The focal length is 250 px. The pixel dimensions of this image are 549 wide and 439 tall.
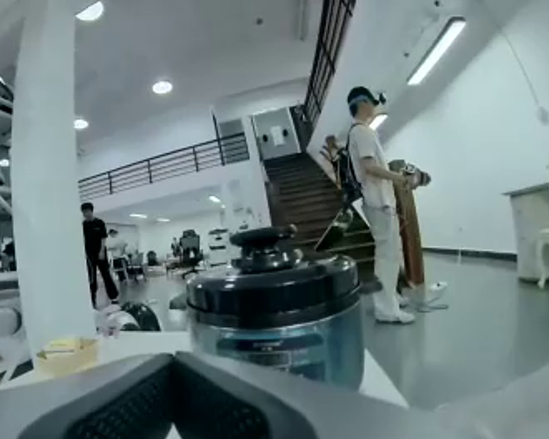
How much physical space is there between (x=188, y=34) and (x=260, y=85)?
2.47 metres

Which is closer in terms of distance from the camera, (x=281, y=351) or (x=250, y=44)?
(x=281, y=351)

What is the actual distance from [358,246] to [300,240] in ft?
2.60

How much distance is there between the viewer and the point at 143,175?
6.56m

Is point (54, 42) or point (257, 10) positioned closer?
point (54, 42)

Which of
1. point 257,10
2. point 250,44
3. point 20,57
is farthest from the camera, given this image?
point 250,44

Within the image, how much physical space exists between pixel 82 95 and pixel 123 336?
23.382 feet

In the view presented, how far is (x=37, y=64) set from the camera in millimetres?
736

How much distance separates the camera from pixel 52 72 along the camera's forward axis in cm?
82.2

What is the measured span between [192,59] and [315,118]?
140.37 inches

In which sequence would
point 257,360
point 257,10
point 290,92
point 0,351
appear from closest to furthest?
point 257,360 → point 0,351 → point 257,10 → point 290,92

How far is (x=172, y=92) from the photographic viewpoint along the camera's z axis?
20.665 feet

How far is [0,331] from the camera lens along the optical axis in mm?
92

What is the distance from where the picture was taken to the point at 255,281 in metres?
0.28

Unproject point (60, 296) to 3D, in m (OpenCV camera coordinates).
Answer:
(-0.848, 0.332, 0.740)

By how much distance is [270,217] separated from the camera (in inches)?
104.85

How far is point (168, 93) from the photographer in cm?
629.0

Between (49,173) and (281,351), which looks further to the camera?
(49,173)

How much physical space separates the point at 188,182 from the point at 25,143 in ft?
19.78

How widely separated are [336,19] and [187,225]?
603.5 cm

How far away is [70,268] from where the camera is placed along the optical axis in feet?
2.69

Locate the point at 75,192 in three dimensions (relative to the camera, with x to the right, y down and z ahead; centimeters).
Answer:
(-91.2, -14.4, 91.7)

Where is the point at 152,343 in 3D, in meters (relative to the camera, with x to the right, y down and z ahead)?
(-0.337, 0.376, 0.629)
